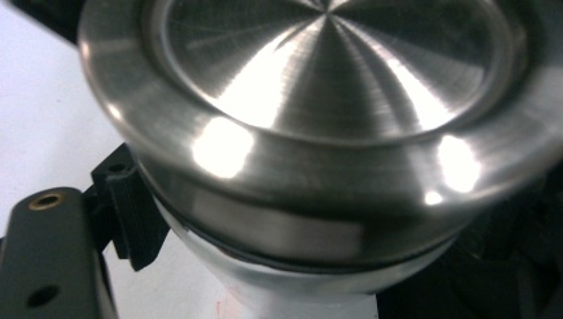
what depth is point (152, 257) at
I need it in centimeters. 8.5
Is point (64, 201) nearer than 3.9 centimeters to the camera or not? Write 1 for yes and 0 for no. 0
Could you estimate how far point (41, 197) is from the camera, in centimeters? 7.2
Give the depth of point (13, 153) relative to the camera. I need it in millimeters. 249
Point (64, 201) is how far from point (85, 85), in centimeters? 28.9
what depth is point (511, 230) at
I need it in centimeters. 7.3
